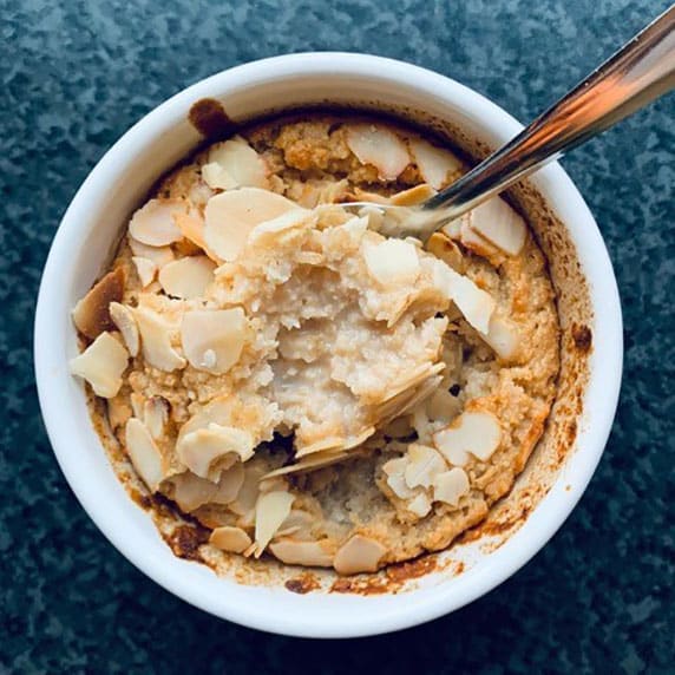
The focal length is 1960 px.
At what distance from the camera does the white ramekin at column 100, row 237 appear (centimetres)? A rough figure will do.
34 centimetres
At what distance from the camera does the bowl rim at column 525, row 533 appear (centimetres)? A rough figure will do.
33 centimetres
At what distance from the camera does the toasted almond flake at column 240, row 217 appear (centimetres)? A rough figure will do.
33 centimetres
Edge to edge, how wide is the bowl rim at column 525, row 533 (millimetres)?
99 millimetres
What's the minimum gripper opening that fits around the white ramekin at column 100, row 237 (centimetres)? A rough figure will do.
10 centimetres
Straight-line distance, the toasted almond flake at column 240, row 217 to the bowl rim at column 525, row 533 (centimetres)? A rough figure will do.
7 centimetres
